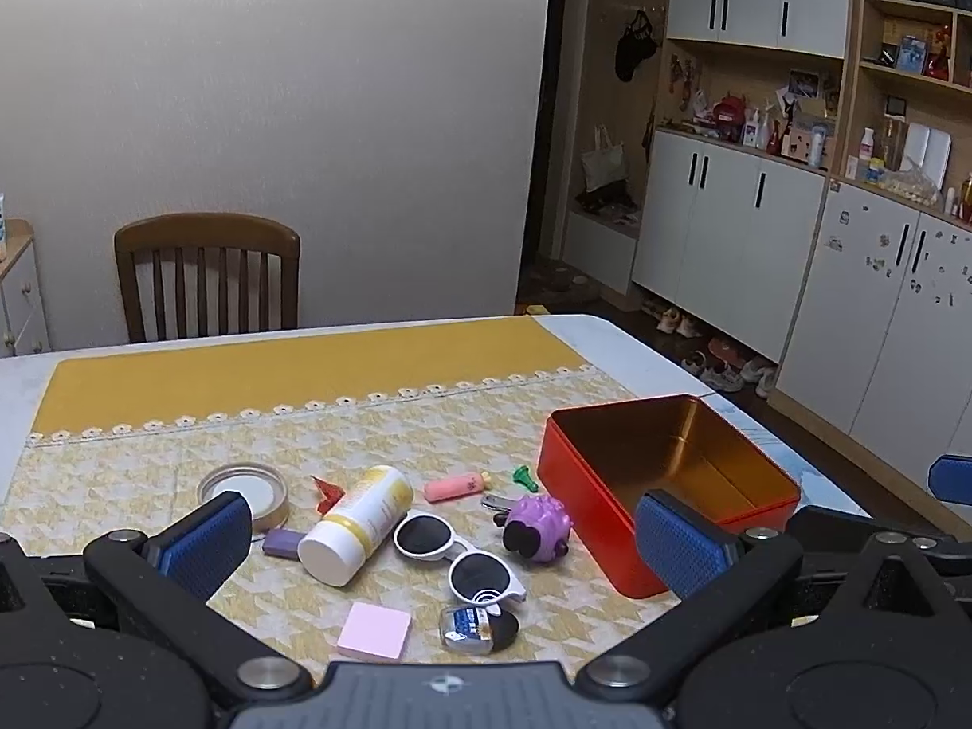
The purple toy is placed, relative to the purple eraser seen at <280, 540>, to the right in this shot.
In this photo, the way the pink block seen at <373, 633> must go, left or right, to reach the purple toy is right.
